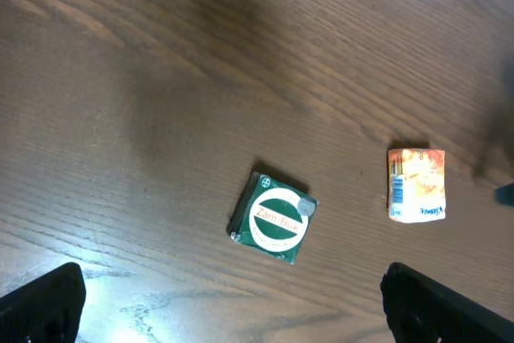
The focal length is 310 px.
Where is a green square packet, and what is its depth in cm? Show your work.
Pixel: (269, 223)
Opposite edges: (259, 249), (285, 185)
Span in the image = √((285 − 259)² + (249 − 185)²) = 69 px
Real span ≈ 5.9 cm
Distance from the camera = focal length × real span ÷ span in the image = 310 × 5.9 ÷ 69 = 26.5 cm
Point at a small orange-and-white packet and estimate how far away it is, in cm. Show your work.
Pixel: (416, 193)
Opposite edges: (417, 149), (417, 222)
Span in the image = 222 − 149 = 73 px
Real span ≈ 7.5 cm
Distance from the camera = focal length × real span ÷ span in the image = 310 × 7.5 ÷ 73 = 31.8 cm
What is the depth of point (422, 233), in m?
0.35
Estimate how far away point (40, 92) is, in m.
0.24
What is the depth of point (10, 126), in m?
0.23
